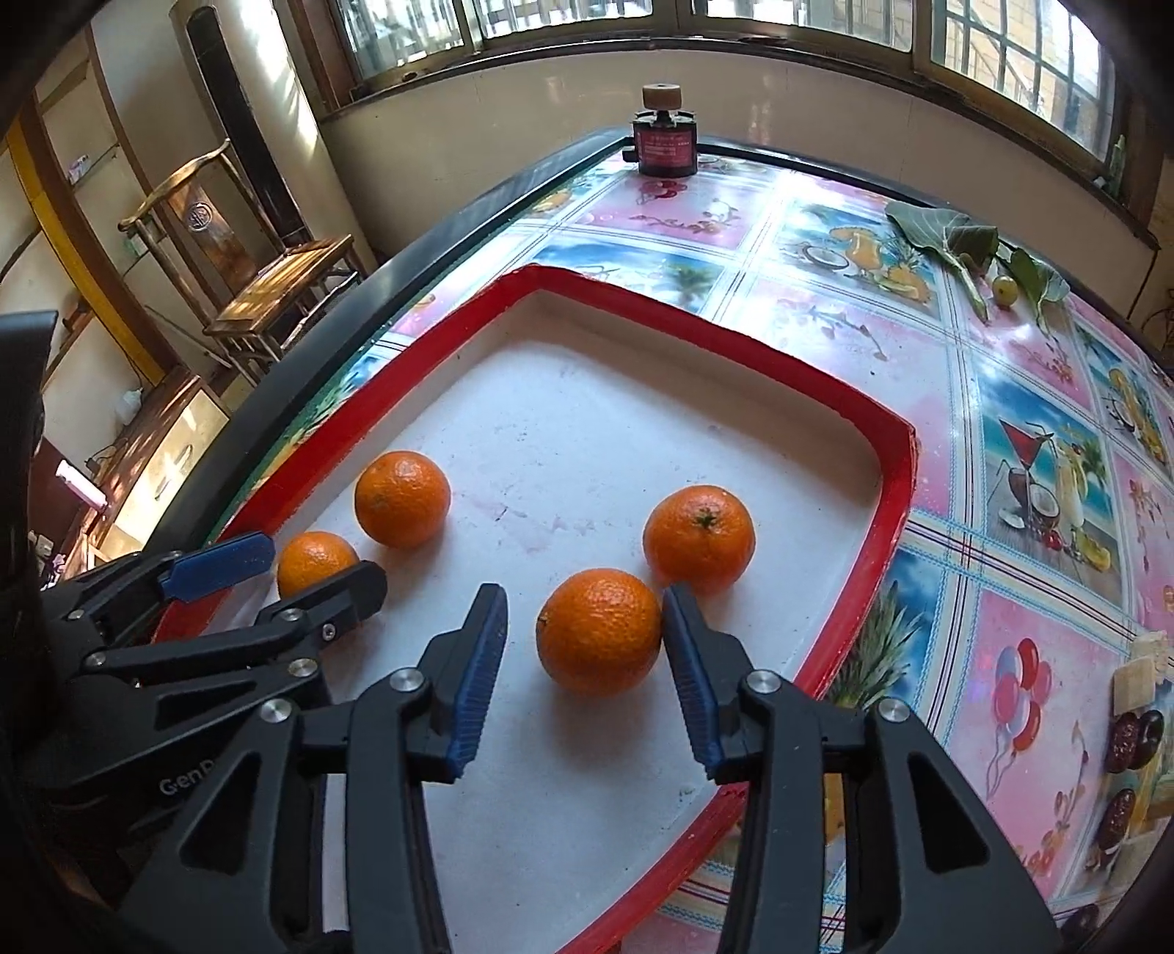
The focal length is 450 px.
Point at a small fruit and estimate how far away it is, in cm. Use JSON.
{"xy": [596, 630], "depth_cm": 10.1}
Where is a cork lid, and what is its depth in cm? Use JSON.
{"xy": [670, 100], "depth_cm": 26.2}
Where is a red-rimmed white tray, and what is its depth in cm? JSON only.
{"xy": [564, 398], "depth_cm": 18.8}
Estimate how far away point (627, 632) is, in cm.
10.3
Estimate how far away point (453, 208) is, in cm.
132.0
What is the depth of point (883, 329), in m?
0.193
